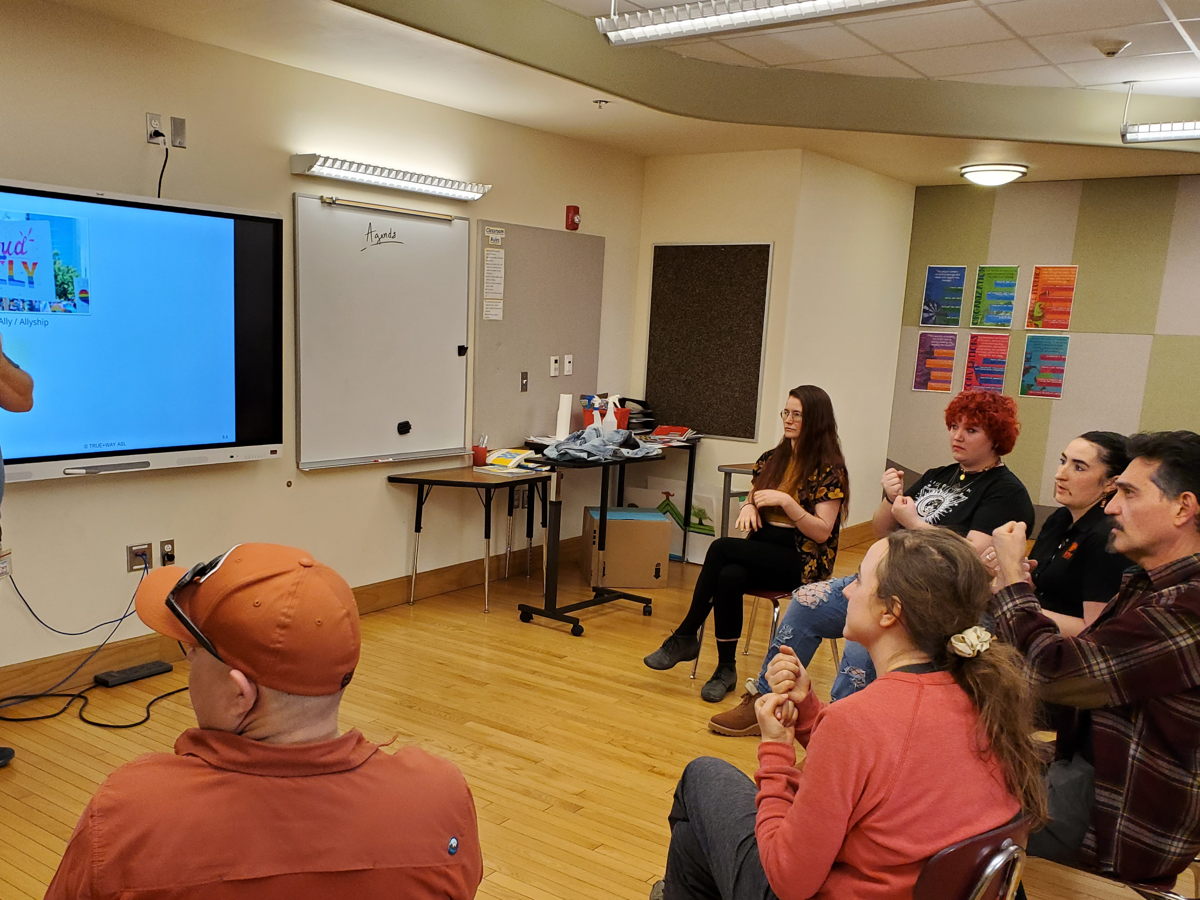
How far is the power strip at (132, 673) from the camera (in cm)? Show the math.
Opposite edges: (94, 682), (172, 665)
Real size ≈ 31.4 cm
Apparent size = √((172 − 94)² + (682 − 665)²) = 80 px
Focal length ≈ 1000 px
Distance = focal length × real size / apparent size = 1000 × 31.4 / 80 = 392.5 cm
